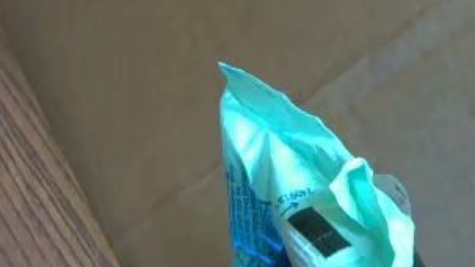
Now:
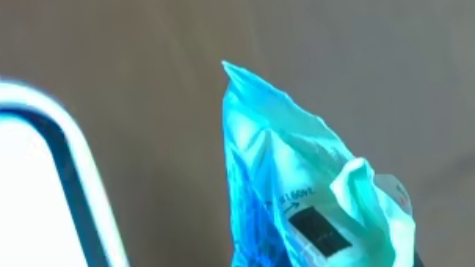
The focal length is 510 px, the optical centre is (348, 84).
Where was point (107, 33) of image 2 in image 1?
hidden
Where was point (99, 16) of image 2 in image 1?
hidden
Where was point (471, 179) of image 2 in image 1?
out of view
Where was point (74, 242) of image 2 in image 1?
out of view
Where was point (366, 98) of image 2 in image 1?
out of view
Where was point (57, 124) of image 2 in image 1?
out of view
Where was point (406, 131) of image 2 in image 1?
out of view
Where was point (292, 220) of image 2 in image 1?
on the gripper
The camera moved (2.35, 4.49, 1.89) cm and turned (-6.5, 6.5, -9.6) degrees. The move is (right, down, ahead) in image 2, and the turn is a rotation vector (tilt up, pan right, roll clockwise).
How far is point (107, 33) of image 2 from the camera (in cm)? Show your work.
Same point in image 1: hidden, so can't triangulate
Estimated depth ≈ 23.0 cm
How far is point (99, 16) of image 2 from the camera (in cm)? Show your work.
Same point in image 1: hidden, so can't triangulate
Estimated depth ≈ 23.0 cm
